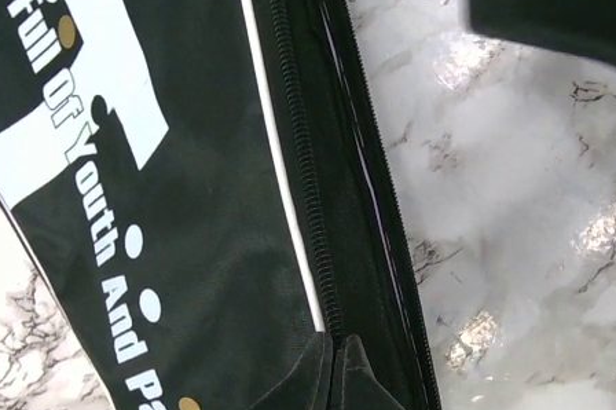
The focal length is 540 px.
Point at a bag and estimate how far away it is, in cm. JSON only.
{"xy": [157, 102], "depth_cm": 17.7}
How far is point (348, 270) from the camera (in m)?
0.157
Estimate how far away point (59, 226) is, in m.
0.218
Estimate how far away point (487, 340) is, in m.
0.233
